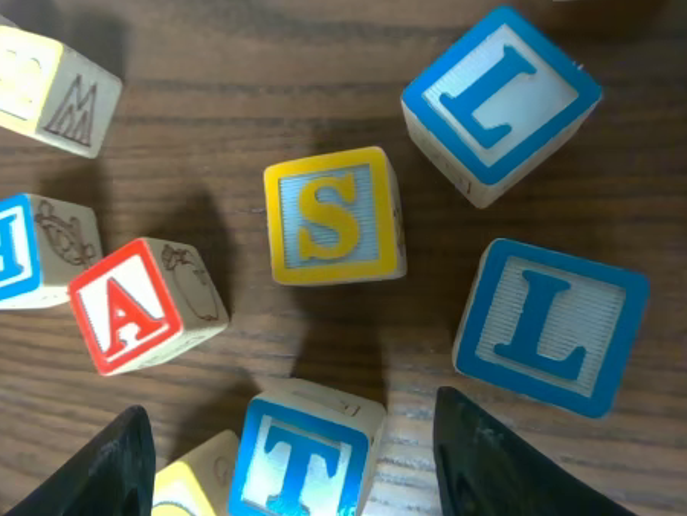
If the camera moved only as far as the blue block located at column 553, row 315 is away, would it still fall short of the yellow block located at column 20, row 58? yes
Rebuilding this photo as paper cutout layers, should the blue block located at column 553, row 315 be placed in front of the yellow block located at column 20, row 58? yes
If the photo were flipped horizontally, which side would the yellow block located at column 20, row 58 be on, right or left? right
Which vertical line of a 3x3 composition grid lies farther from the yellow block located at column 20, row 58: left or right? right
